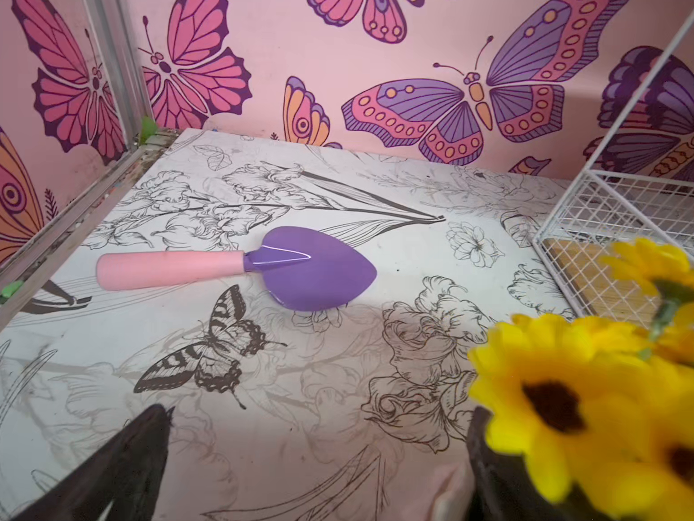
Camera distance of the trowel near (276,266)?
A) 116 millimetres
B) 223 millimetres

B) 223 millimetres

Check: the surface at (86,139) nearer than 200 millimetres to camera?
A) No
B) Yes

A) No

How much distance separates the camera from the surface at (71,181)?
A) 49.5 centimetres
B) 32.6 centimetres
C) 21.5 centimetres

B) 32.6 centimetres

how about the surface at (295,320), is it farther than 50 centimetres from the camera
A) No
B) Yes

A) No

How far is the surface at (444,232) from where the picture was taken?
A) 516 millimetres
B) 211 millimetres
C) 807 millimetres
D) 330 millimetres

D) 330 millimetres

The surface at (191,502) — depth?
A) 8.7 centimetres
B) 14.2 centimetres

B) 14.2 centimetres

